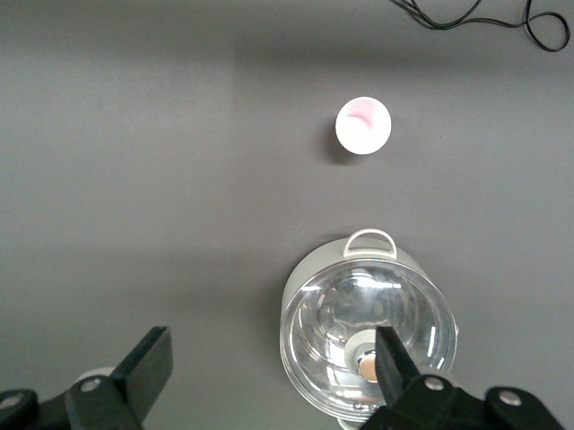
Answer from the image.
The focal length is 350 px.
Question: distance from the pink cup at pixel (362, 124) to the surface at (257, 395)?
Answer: 51.7 centimeters.

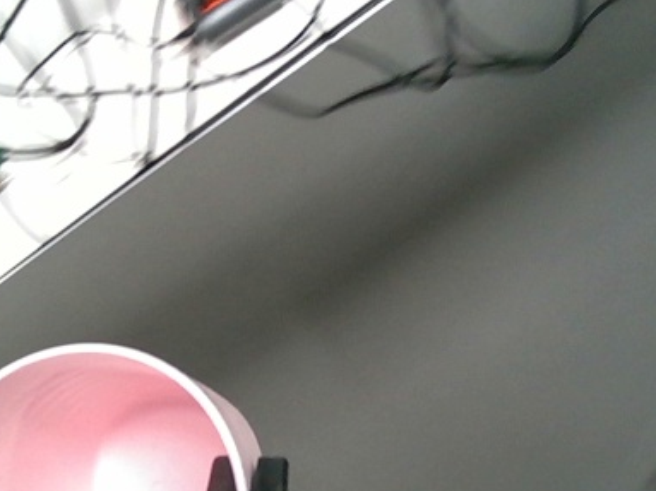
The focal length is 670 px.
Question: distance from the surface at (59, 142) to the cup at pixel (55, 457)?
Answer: 50.3 centimeters.

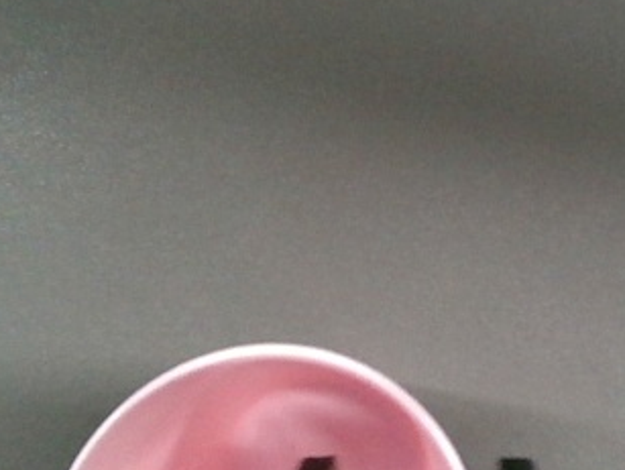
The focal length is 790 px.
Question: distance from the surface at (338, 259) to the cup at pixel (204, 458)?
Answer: 6.7 centimeters.

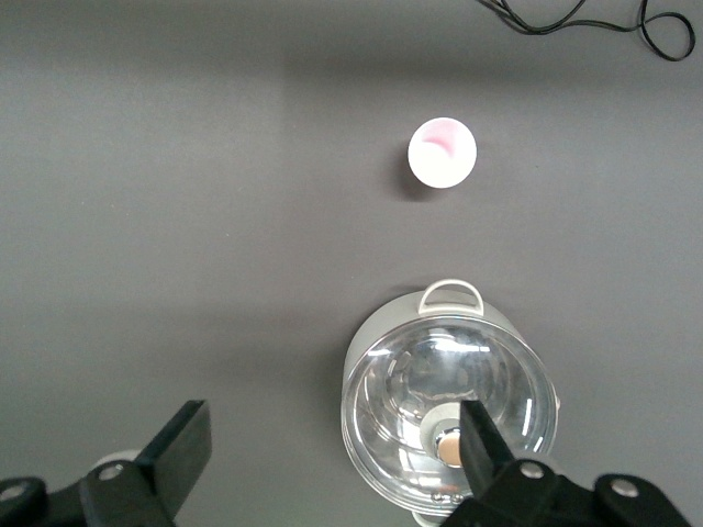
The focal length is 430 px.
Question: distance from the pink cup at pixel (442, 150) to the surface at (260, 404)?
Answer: 43.9 centimeters.

